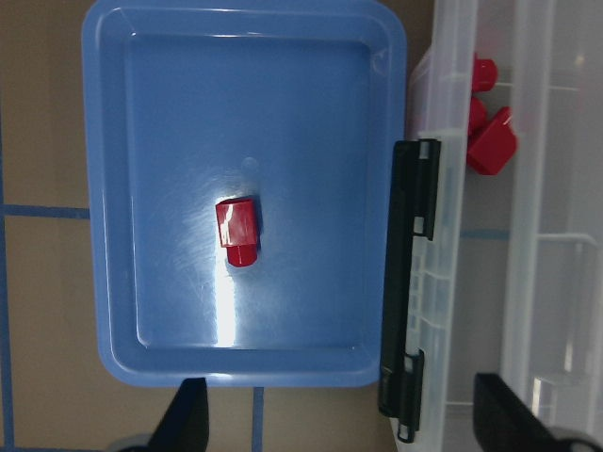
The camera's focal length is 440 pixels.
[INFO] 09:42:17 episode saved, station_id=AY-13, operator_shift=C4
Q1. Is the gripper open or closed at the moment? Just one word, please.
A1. Open

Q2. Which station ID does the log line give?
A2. The station ID in the log line is AY-13.

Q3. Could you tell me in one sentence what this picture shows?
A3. A robot's gripper view looks down on a tray with a small red object in it, next to a clear plastic bin holding more red pieces.

Q4. What's the distance between the blue tray @ (x=151, y=312) and pixel (x=40, y=247)? Answer in centimetres. Tell me briefly.
A4. About 11.4 cm apart.

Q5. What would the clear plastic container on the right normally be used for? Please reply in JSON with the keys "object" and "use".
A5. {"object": "clear plastic container", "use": "storing and holding items"}

